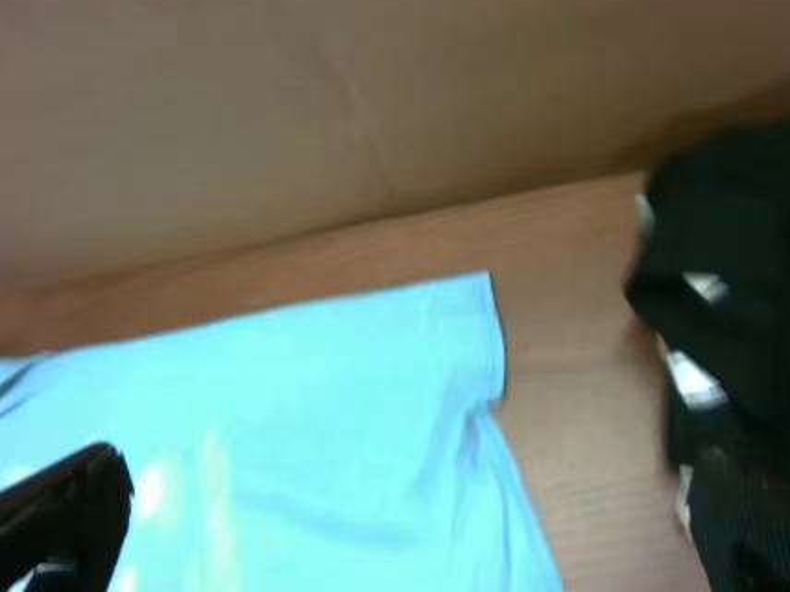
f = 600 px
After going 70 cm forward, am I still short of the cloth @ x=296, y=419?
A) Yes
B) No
B
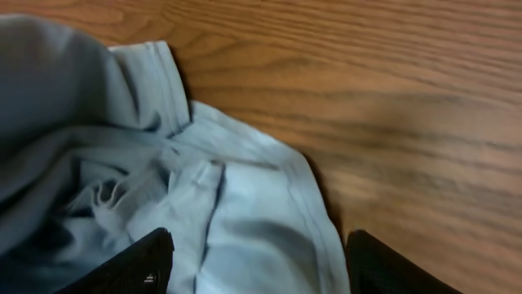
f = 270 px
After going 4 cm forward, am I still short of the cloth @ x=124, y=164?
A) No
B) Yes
B
